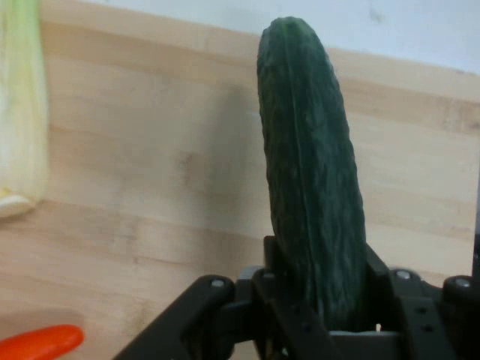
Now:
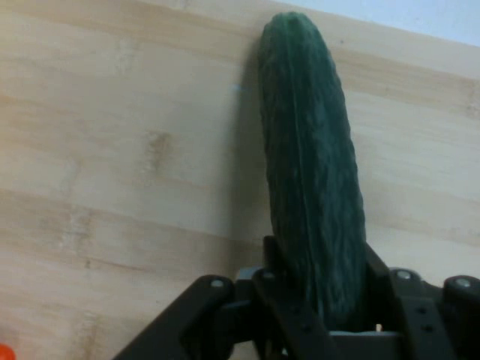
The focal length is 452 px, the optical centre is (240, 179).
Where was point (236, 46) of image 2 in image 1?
[248, 78]
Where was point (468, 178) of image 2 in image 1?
[444, 181]
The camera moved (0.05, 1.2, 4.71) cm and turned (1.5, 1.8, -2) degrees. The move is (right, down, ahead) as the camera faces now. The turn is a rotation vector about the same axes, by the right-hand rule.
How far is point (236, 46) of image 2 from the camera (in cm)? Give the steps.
Match in image 1: (248, 78)
Lens distortion: small
Corrected for the turn = (248, 78) rotated by (-1.5, -1.8, 2) degrees = (237, 90)
Disparity in y = 90 - 46 = 44 px
Pixels from centre = 90 - 179 = -89 px
Depth = (focal length * move down - pixels from centre * move ahead) / disparity = (452 * 1.2 - (-89) * 4.71) / 44 = (542.4 - (-419.19)) / 44 = 961.59 / 44 = 21.9 cm
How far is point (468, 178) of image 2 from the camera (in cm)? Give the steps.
Match in image 1: (444, 181)
Lens distortion: small
Corrected for the turn = (444, 181) rotated by (-1.5, -1.8, 2) degrees = (427, 200)
Disparity in x = 427 - 468 = -41 px
Pixels from centre = 427 - 240 = 187 px
Depth = (focal length * move right - pixels from centre * move ahead) / disparity = (452 * 0.05 - 187 * 4.71) / (-41) = (22.6 - 880.77) / (-41) = -858.17 / (-41) = 20.9 cm
